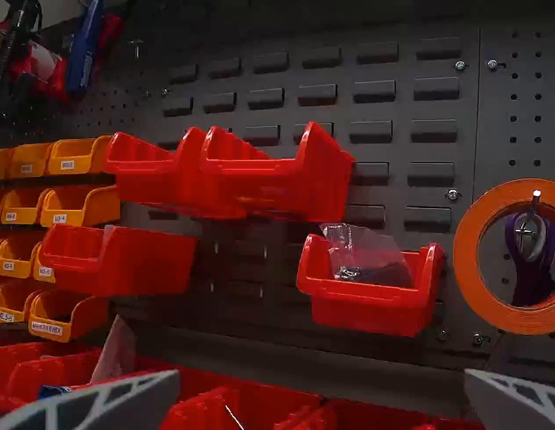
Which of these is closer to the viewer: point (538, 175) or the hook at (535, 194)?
The hook at (535, 194).
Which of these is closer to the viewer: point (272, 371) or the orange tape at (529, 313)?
The orange tape at (529, 313).
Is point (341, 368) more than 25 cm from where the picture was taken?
Yes.
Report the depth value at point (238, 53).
61.2 cm.
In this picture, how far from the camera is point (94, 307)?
59.1 cm.
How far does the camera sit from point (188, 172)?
41.7 cm.
